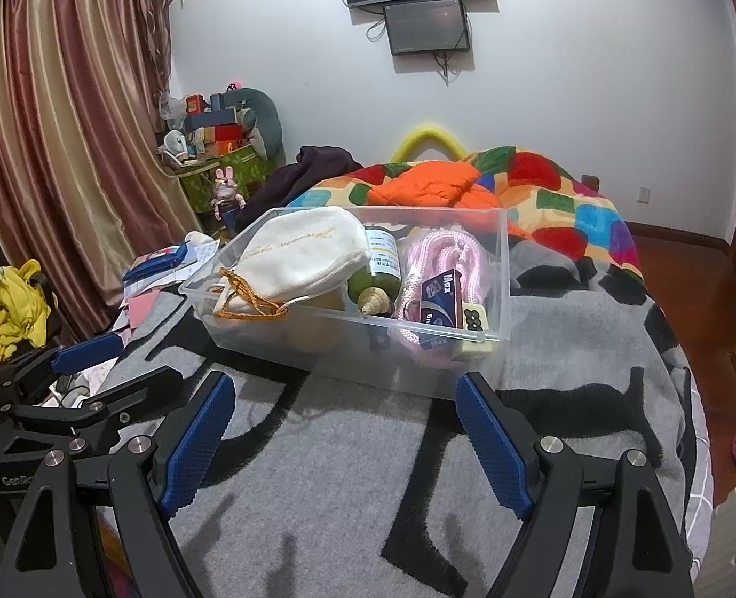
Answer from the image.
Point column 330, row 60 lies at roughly 1.4 m from the camera.
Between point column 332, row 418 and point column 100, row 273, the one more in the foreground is point column 332, row 418.
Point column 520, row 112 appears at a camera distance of 1.4 m.
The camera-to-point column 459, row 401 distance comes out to 0.1 m.
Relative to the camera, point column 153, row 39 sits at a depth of 1.3 m.
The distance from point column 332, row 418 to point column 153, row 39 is 2.4 m.
